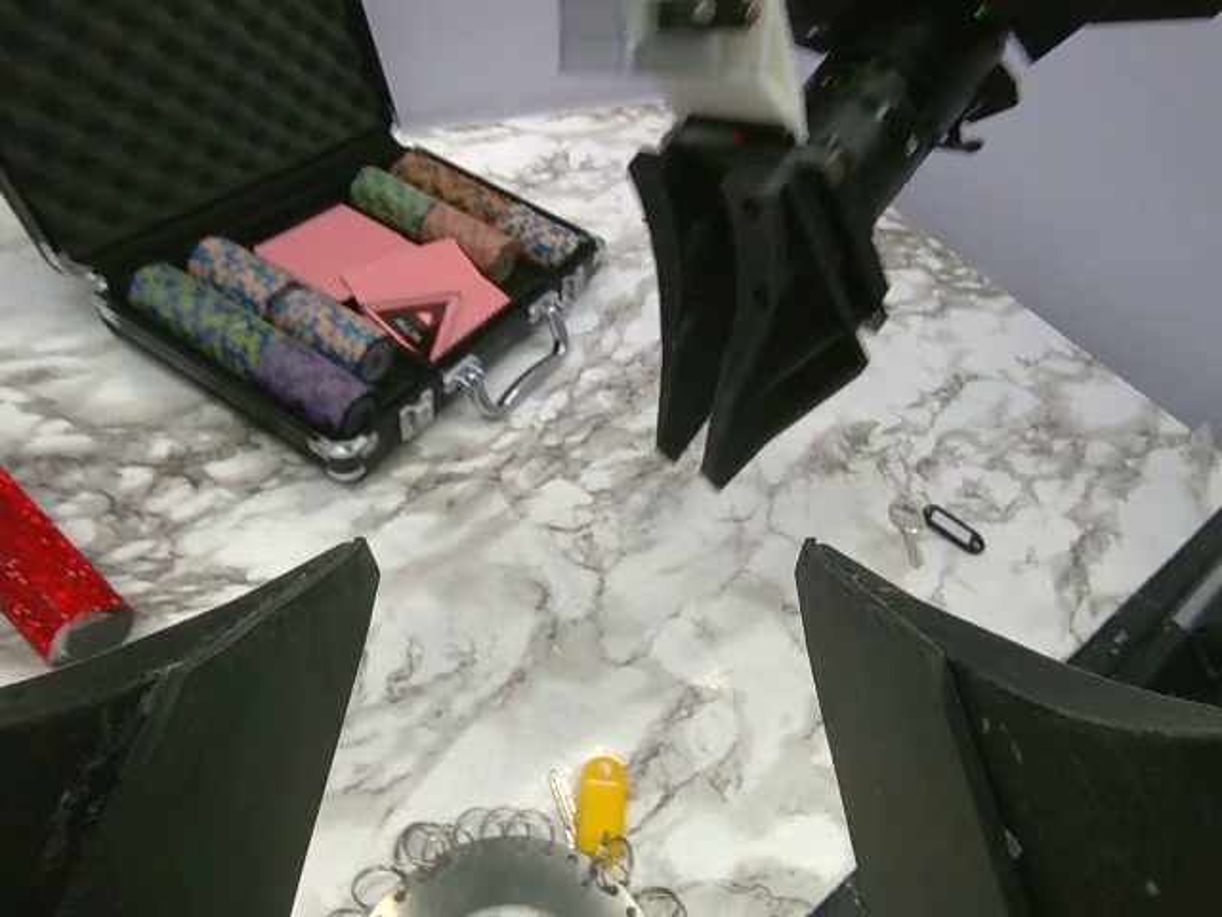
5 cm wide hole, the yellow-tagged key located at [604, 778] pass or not Yes.
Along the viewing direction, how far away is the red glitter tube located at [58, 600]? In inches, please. 13.1 in.
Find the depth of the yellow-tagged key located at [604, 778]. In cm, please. 35.9 cm.
